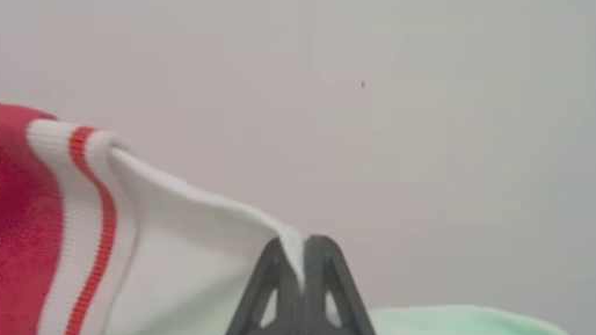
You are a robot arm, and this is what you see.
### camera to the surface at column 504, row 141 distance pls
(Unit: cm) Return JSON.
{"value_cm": 30.4}

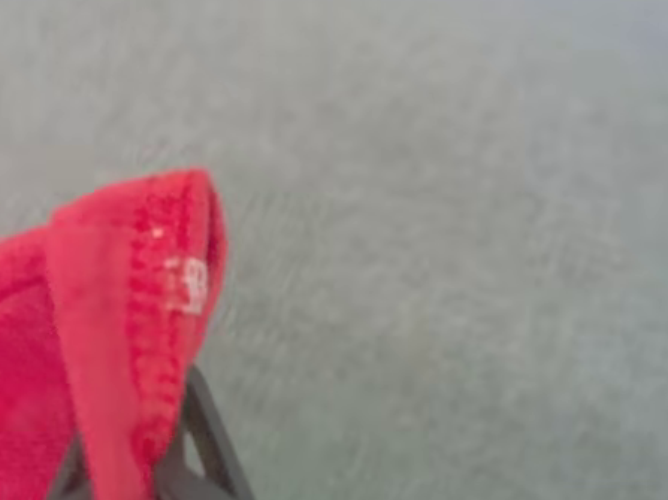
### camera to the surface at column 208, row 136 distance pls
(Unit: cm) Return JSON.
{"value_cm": 19.2}

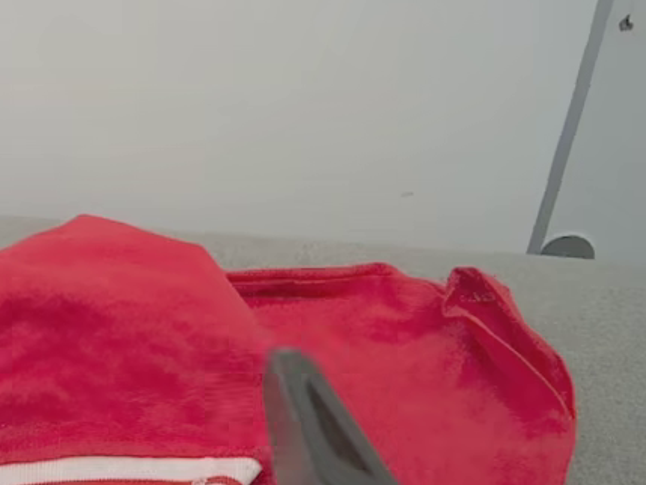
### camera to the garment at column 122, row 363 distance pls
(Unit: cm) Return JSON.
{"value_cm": 23.6}

